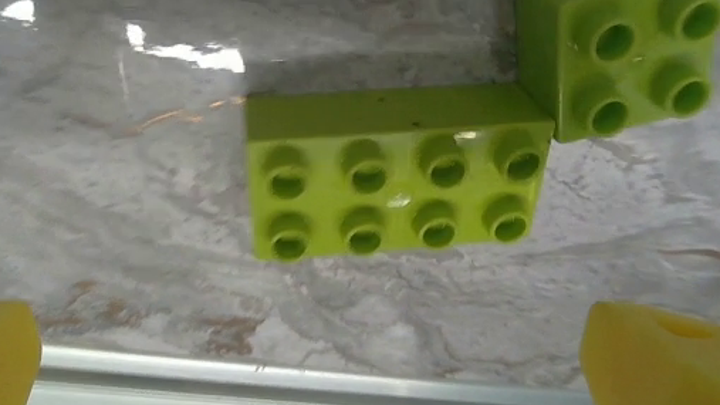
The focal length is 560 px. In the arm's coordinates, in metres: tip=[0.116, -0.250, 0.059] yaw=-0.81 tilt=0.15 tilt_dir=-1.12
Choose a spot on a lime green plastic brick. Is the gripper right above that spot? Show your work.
Lime green plastic brick: at (617, 29)
Going straight down, the gripper lands at: (290, 232)
Offset right in the image ≈ 0.062 m
Offset up in the image ≈ 0.040 m
Image right, in the arm's axes = (cos(yaw), sin(yaw)) = (cos(-0.81), sin(-0.81)) = (0.689, -0.724)
Image up, in the arm's axes = (-sin(yaw), cos(yaw)) = (0.724, 0.689)
Move = offset right × image right + offset up × image up = 0.062 × (0.689, -0.724) + 0.040 × (0.724, 0.689) = (0.072, -0.017) m
New position = tip + move = (0.116, -0.250) + (0.072, -0.017) = (0.188, -0.267) m
Length of the move = √(0.072² + (-0.017)²) = 0.074 m
Lined up (within 0.02 m)? 0.074 ≥ 0.02, so no
